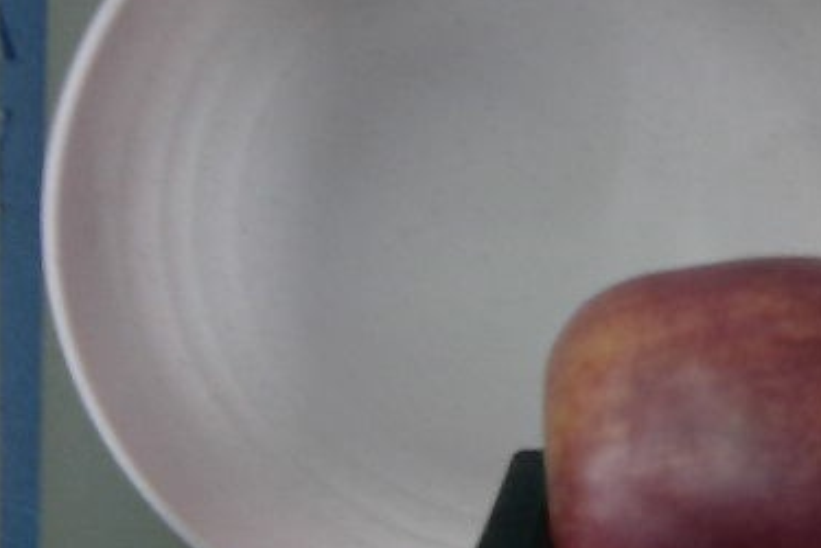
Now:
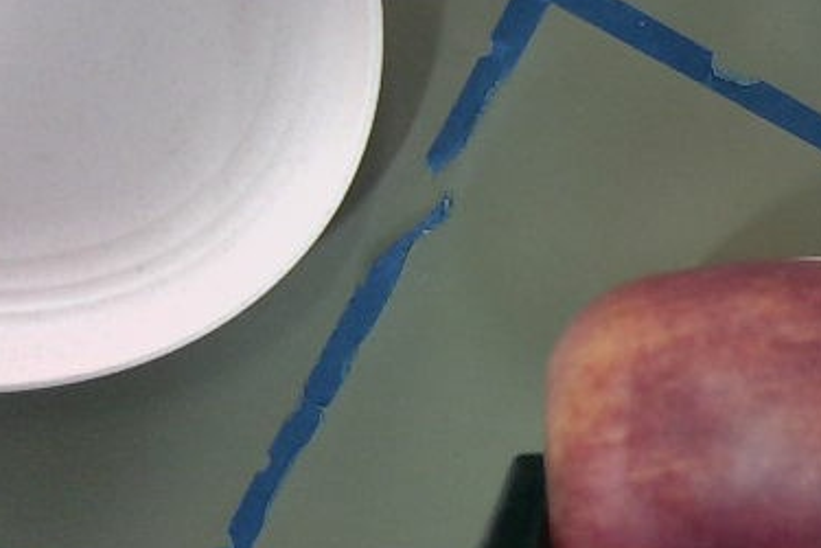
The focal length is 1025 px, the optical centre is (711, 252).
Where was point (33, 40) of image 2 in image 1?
hidden
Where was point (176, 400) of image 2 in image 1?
out of view
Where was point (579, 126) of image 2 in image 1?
out of view
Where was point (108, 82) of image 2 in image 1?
hidden
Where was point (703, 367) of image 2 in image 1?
moved
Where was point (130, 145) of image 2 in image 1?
hidden
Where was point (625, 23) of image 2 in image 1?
out of view
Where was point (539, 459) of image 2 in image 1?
on the gripper
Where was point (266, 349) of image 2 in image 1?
out of view
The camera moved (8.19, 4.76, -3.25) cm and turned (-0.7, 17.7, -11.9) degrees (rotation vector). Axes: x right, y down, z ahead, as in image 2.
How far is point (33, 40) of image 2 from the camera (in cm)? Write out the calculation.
Match in image 1: hidden, so can't triangulate
Depth by eye ≈ 25.0 cm
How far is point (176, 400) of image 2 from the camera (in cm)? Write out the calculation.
Match in image 1: out of view, so can't triangulate
Depth by eye ≈ 30.5 cm
